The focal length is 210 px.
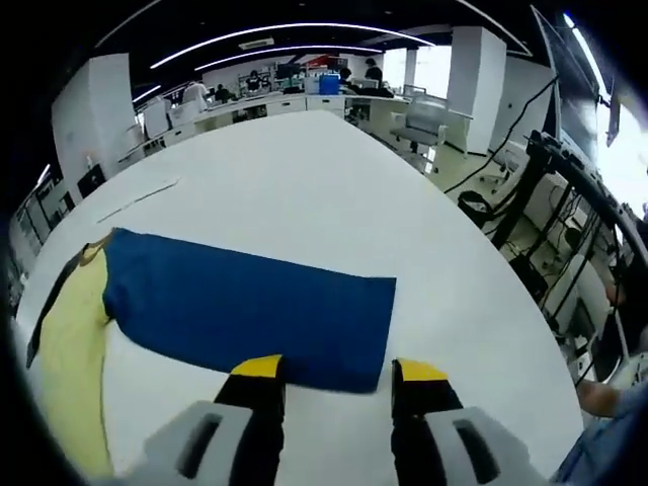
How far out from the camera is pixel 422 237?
0.727 ft

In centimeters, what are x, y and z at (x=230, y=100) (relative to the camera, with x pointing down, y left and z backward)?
(-345.6, 225.4, -324.7)

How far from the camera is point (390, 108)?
230.3 cm

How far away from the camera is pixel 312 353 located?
137mm

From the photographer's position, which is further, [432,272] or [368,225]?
[368,225]

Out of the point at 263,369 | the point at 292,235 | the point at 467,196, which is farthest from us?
the point at 467,196

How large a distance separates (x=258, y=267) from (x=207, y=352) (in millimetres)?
90

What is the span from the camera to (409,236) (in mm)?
223

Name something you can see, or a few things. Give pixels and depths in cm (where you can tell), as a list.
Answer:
- strip (137, 200)
- blue sleeve (243, 304): 16.2 cm

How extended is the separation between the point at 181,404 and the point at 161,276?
0.460ft

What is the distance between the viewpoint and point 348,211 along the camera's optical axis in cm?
25.4

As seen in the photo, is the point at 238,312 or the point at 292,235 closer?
the point at 238,312

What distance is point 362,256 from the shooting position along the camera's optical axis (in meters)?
0.202

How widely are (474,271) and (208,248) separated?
28.5cm

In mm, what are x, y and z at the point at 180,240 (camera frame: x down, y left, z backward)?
(-25, 191, -215)

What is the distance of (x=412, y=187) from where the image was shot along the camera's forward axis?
0.299 metres

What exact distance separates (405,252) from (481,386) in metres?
0.145

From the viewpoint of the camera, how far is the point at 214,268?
0.613 feet
